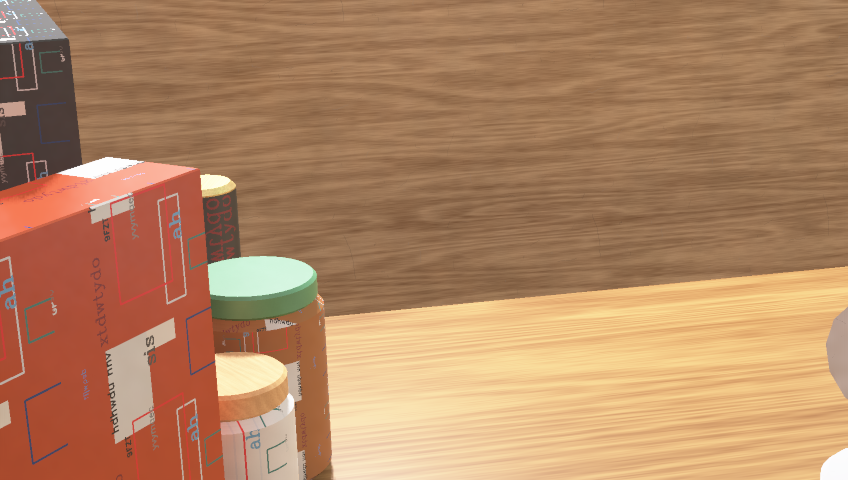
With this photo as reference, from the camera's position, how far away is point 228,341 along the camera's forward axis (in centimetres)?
75.7

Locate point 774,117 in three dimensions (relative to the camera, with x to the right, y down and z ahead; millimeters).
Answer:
(383, -134, 1434)

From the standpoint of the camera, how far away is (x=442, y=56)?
52.73 inches

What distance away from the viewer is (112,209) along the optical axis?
57.1 cm

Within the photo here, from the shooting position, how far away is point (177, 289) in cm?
61.7

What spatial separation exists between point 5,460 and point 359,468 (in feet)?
1.050

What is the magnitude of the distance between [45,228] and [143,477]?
5.50 inches

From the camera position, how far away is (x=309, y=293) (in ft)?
2.545

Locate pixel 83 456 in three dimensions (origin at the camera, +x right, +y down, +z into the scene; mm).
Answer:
(-149, 95, 575)

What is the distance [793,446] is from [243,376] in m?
0.360

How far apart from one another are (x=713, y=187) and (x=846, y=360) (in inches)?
30.36

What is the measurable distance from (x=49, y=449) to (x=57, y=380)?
3.0 cm

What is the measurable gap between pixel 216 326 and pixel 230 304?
1.7cm

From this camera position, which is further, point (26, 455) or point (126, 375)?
point (126, 375)

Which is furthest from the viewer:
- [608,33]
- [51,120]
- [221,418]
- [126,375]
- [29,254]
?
[608,33]

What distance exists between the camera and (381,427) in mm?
877

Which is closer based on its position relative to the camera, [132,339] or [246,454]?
[132,339]

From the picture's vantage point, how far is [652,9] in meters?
1.370

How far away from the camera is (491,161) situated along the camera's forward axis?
1.383 meters

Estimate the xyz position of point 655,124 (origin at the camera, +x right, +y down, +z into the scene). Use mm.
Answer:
(248, -124, 1408)

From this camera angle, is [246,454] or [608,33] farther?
[608,33]

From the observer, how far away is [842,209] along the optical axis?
1.484 metres

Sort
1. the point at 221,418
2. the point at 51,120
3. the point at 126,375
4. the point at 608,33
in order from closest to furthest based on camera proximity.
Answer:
the point at 126,375, the point at 51,120, the point at 221,418, the point at 608,33
